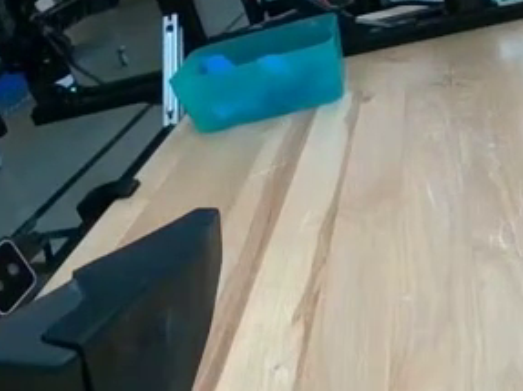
**i need the depth for the teal plastic bin at pixel (259, 77)
Use centimeters.**
62.0 centimeters

**Can you tell whether the teal plastic bin at pixel (259, 77) is broader than 30 centimeters?**
nope

